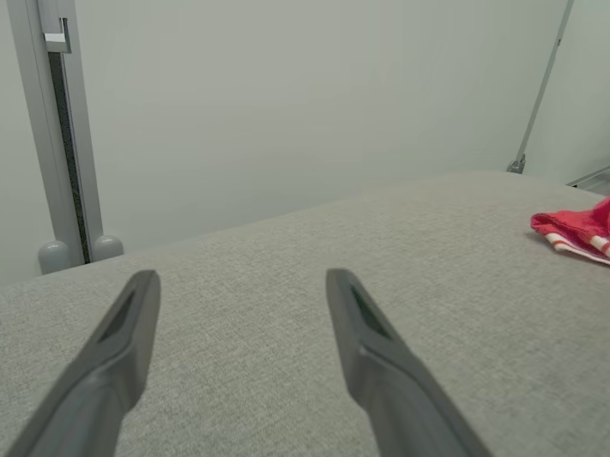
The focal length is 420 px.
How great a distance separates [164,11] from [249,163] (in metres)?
0.240

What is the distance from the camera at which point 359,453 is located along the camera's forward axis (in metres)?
0.149

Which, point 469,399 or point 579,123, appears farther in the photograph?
point 579,123

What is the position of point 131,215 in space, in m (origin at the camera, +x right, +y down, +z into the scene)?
(-0.242, -0.019, 0.570)

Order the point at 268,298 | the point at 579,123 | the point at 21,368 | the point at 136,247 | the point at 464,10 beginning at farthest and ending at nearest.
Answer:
the point at 579,123
the point at 464,10
the point at 136,247
the point at 268,298
the point at 21,368

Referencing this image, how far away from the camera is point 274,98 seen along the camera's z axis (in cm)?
64.2

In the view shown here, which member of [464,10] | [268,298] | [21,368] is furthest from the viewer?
[464,10]

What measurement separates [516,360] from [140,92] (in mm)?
492

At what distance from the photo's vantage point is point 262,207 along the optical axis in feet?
2.328

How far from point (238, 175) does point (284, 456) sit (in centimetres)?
54.4

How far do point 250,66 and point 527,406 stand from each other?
541 millimetres

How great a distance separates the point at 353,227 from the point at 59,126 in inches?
15.05

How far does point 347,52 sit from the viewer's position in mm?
692

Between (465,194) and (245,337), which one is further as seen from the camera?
(465,194)

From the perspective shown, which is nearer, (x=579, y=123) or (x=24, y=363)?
(x=24, y=363)

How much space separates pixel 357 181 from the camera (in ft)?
2.723

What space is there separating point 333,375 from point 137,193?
46.6 centimetres

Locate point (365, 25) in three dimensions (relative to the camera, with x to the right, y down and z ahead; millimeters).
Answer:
(94, -319, 694)

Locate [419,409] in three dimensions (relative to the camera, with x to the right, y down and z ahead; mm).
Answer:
(18, 29, 68)

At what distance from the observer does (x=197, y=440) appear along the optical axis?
0.146m

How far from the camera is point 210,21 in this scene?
53.6 centimetres

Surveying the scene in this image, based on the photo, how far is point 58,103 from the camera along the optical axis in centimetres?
47.8

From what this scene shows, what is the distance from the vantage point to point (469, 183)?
49.4 cm
